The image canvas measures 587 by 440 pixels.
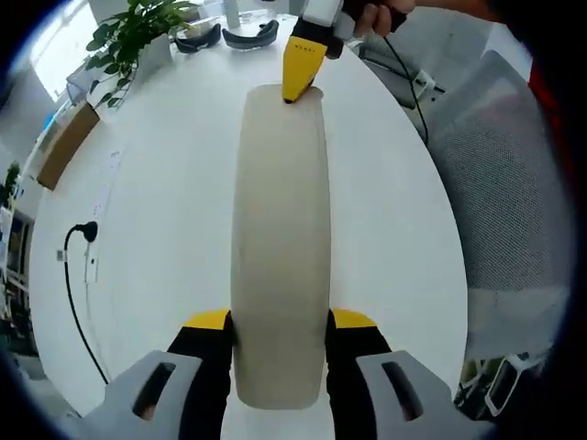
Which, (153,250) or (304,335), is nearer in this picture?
(304,335)

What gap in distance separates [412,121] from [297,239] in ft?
1.222

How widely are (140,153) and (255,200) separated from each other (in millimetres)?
309

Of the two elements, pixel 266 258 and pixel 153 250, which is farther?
pixel 153 250

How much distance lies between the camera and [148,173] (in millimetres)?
244

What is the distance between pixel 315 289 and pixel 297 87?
12.3 centimetres

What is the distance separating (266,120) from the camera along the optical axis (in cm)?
11.1

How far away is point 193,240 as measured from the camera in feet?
0.685

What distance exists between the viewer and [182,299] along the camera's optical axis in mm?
185

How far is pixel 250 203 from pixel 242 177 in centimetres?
1.7

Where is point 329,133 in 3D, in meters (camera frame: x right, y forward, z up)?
(0.063, 0.262, 0.131)

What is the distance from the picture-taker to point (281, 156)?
0.109 meters

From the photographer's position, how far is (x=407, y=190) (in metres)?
0.231

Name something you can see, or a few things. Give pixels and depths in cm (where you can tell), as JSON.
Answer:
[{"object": "white table", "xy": [166, 230], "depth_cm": 21.3}, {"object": "mesh chair", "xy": [513, 183]}, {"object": "plug", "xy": [87, 231]}, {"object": "cardboard box", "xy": [64, 143]}, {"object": "long cream cutlery case", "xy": [281, 230], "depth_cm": 10.5}, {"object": "potted plant", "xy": [138, 37]}]

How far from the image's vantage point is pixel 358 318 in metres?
0.095

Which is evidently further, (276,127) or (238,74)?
(238,74)

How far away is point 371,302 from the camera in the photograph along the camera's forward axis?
185mm

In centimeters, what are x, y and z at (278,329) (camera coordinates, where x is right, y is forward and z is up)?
(-0.5, 9.7, -6.0)
